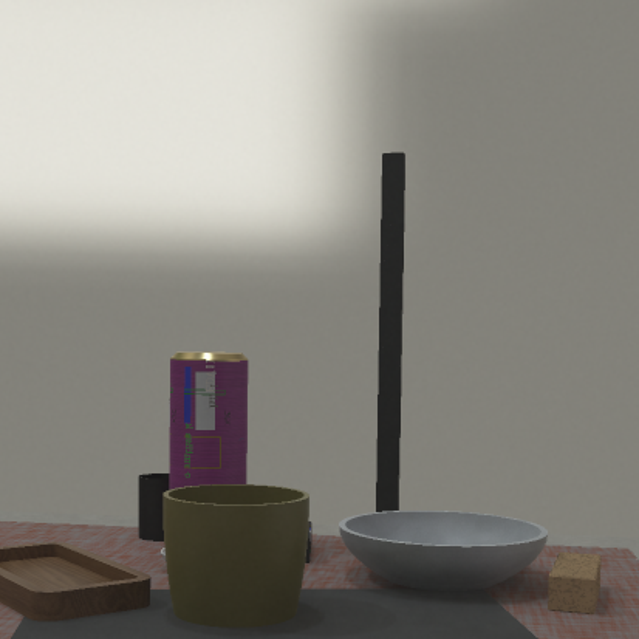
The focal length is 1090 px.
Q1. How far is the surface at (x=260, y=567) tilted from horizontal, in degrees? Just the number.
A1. 84

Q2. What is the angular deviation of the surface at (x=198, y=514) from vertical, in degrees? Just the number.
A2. 1

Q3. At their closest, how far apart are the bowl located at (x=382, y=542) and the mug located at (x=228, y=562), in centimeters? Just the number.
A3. 5.0

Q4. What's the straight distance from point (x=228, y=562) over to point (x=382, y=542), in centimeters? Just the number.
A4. 11.3

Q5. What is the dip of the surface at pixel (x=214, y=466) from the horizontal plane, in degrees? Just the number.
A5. 90

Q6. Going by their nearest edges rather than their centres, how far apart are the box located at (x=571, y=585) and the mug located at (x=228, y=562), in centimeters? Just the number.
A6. 13.2

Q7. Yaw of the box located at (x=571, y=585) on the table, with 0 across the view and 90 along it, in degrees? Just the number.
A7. 73

